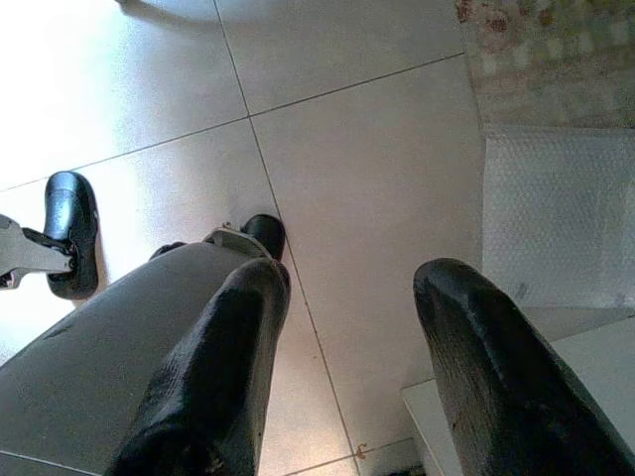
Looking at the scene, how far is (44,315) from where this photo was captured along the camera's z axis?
632 mm

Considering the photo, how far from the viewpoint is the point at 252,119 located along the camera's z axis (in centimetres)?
61.1

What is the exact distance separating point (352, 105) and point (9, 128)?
52.6 cm

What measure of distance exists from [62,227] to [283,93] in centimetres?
39.2

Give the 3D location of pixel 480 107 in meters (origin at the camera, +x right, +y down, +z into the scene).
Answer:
(0.258, -0.200, 0.625)

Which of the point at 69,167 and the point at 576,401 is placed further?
the point at 69,167

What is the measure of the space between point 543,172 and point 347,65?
355mm

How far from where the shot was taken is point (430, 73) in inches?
24.26

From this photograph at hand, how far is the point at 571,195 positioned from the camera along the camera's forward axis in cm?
64.0

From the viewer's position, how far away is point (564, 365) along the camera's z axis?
6.3 cm

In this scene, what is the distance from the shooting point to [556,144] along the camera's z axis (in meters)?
0.632

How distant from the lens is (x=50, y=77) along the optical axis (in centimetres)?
59.4

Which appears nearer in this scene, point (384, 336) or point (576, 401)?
point (576, 401)

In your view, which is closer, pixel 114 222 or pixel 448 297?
pixel 448 297

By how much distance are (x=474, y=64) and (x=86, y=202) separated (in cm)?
64.0

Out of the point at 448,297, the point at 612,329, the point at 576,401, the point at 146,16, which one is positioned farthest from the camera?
the point at 612,329

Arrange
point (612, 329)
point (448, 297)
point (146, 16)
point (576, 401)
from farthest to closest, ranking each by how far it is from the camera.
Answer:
1. point (612, 329)
2. point (146, 16)
3. point (448, 297)
4. point (576, 401)

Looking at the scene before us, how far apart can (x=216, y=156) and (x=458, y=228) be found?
1.316 ft

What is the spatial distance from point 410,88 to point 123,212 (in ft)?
1.600

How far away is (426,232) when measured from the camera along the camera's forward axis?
640 millimetres

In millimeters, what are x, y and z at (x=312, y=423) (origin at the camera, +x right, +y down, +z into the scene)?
(-10, 327, 681)

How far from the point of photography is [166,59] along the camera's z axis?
0.595 m

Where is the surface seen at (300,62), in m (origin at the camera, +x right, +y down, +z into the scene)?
(-0.027, -0.262, 0.604)
